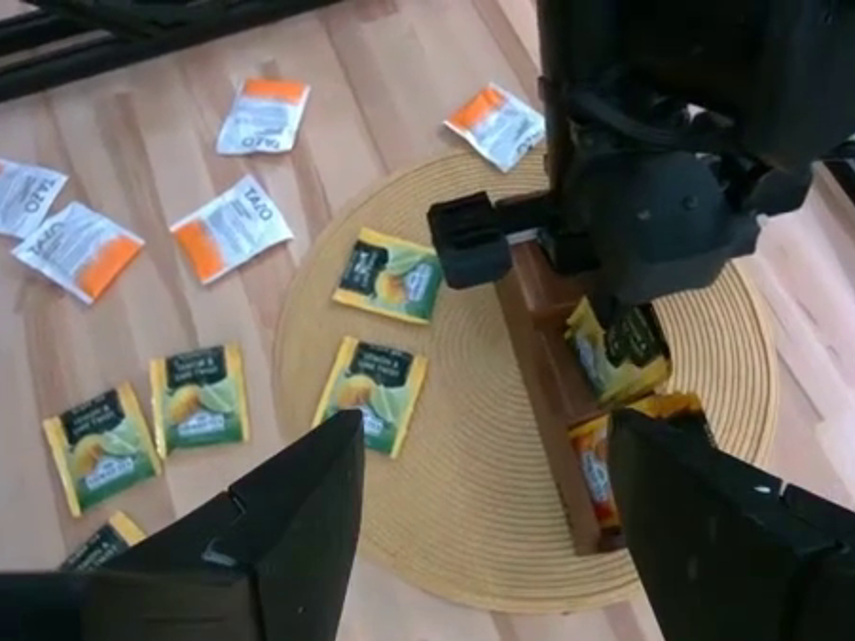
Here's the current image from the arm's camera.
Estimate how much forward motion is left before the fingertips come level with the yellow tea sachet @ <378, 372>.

0.316 meters

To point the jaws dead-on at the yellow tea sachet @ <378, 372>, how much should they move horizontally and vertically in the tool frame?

Left 0.056 meters, down 0.127 meters

